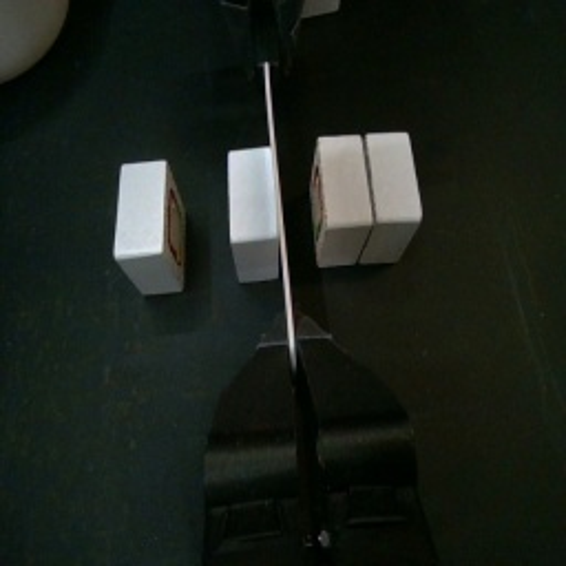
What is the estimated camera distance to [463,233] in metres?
0.167

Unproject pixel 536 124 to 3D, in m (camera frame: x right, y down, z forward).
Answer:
(0.134, -0.064, 0.183)

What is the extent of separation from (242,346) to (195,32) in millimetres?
143

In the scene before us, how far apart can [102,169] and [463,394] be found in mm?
192

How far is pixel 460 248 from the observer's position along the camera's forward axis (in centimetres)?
16.6

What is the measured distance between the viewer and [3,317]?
0.158 metres

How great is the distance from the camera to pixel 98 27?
20.3 centimetres

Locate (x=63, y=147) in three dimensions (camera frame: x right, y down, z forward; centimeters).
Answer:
(-11.7, -5.5, 18.2)

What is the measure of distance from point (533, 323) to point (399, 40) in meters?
0.134

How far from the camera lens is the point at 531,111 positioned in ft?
0.608

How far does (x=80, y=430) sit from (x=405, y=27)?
0.230m

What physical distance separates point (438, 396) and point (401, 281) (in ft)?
0.136

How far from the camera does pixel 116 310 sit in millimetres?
159

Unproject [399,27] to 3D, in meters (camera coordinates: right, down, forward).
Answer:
(0.067, -0.113, 0.200)

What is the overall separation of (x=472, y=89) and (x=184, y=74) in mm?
160

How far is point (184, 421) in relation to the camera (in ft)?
0.480

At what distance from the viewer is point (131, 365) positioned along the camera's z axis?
152 millimetres

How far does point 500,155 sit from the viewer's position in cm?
17.8
